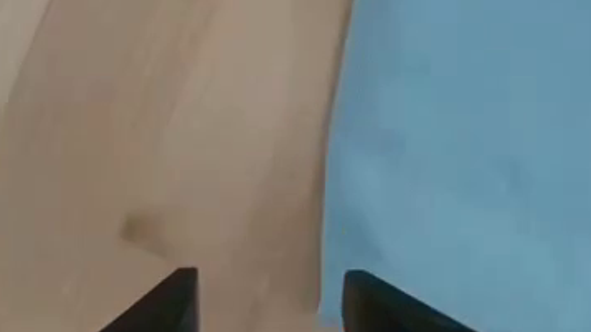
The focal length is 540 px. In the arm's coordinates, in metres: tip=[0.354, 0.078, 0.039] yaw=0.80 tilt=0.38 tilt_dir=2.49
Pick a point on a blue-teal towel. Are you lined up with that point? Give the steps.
Blue-teal towel: at (537, 162)
Going straight down, the gripper lands at: (264, 284)
Error right in the image: about 0.078 m
Error up in the image: about 0.036 m
Image right, in the arm's axes = (cos(yaw), sin(yaw)) = (cos(0.80), sin(0.80)) = (0.697, 0.717)
Image up, in the arm's axes = (-sin(yaw), cos(yaw)) = (-0.717, 0.697)
Move = error right * image right + error up * image up = 0.078 * (0.697, 0.717) + 0.036 * (-0.717, 0.697) = (0.029, 0.081) m
New position = tip + move = (0.354, 0.078) + (0.029, 0.081) = (0.383, 0.159) m
Distance to move = sqrt(0.029^2 + 0.081^2) = 0.086 m
Lined up (within 0.02 m)? 0.086 >= 0.02, so no
